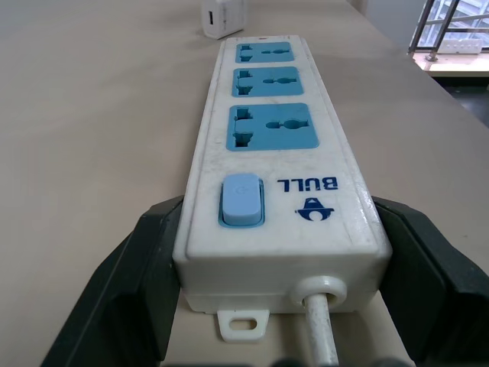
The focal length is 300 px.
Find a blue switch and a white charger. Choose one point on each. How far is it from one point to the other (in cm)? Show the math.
Blue switch: at (241, 187), depth: about 8.7 cm
White charger: at (223, 17), depth: about 26.6 cm
Difference in the image plane: about 15.1 cm
Depth difference = 26.6 - 8.7 = 17.9 cm
Distance = sqrt(difference in the image plane^2 + depth difference^2) = sqrt(15.1^2 + 17.9^2) = 23.4 cm
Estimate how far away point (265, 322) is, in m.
0.088
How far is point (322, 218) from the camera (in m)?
0.082
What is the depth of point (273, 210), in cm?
8.5
